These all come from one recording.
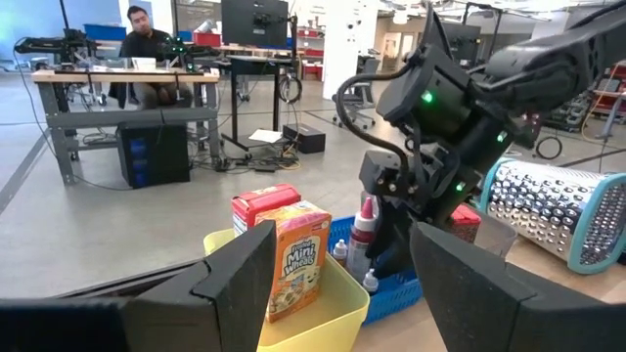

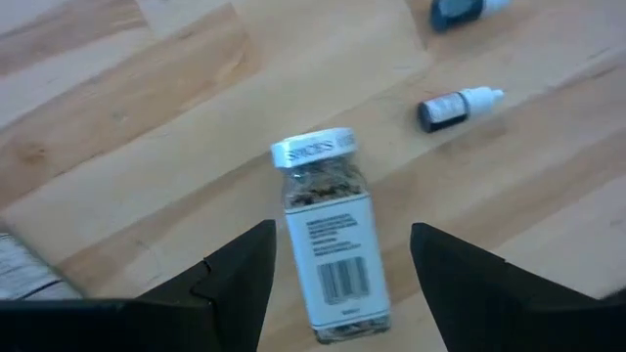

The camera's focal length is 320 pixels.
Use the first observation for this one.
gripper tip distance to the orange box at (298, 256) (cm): 23.9
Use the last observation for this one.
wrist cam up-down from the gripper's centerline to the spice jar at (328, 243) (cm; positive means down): 2.8
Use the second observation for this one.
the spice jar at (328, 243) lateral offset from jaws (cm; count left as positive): 0.4
